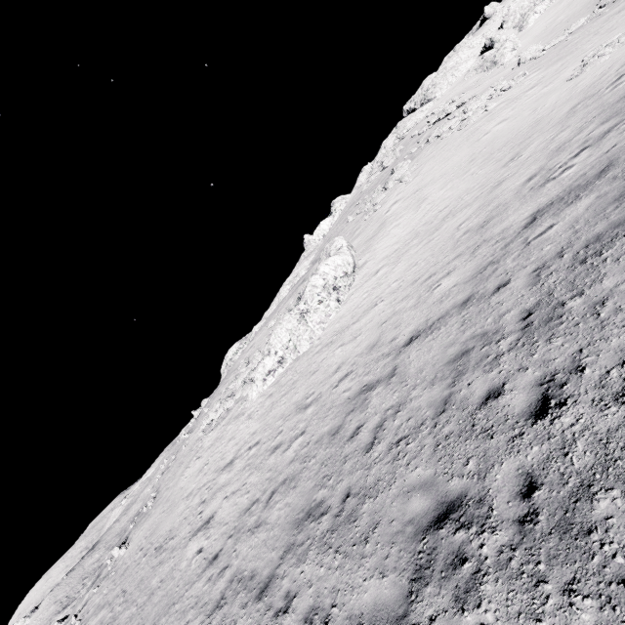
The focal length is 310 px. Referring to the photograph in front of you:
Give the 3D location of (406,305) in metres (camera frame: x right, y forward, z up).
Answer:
(4.00, 13.27, 0.31)

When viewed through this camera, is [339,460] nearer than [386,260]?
Yes

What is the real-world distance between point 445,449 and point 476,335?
3.32 meters

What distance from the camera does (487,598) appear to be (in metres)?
3.65

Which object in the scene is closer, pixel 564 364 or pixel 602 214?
pixel 564 364

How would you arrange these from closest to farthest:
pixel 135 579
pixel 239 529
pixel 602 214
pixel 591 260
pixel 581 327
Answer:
pixel 581 327 → pixel 591 260 → pixel 602 214 → pixel 239 529 → pixel 135 579

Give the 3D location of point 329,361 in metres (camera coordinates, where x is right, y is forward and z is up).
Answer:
(0.84, 15.30, -2.42)

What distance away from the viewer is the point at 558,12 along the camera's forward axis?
50.6m

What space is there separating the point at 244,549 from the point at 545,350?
9461 millimetres

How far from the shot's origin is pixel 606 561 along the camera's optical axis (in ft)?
10.2

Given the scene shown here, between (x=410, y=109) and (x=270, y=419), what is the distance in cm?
8760

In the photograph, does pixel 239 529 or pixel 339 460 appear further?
pixel 239 529

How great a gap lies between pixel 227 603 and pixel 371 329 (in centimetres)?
1034

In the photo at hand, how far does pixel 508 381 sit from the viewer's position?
596cm

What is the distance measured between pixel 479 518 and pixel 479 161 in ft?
73.4

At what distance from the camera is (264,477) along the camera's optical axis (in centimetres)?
1178

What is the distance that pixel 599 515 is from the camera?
3434 millimetres

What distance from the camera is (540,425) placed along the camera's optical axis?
15.7 feet

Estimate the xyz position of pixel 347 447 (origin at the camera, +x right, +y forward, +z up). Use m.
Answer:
(0.97, 8.77, -3.80)

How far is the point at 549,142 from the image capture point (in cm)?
1527

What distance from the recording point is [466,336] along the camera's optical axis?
8.28 m

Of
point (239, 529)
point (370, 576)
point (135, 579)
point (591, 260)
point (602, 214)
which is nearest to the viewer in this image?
point (370, 576)

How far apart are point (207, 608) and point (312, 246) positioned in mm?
38182
